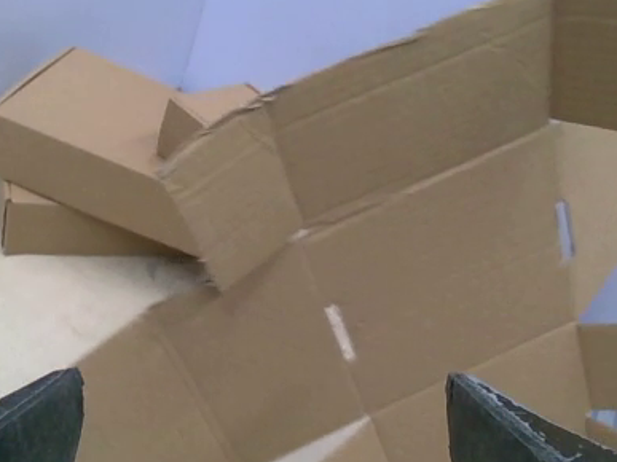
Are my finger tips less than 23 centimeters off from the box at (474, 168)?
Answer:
yes
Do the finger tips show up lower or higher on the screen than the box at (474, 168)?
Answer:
lower
